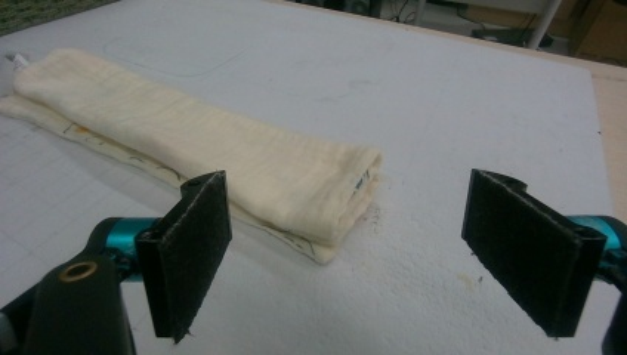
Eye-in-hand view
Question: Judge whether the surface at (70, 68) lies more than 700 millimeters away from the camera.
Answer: no

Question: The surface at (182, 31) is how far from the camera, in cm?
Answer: 37.9 centimeters.

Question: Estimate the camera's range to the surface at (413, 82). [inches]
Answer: The depth is 11.9 inches.

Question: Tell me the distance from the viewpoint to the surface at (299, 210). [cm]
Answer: Close to 16.2 centimeters.

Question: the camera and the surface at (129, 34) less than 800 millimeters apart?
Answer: yes

